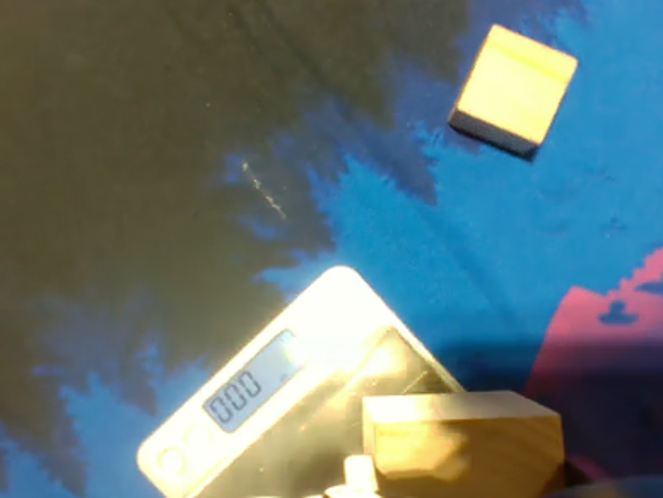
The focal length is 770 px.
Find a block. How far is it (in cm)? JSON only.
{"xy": [520, 76], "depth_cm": 25.2}
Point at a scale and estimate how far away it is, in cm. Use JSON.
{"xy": [262, 435], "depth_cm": 27.6}
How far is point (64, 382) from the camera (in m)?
0.290
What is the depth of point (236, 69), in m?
0.284
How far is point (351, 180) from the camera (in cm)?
28.4
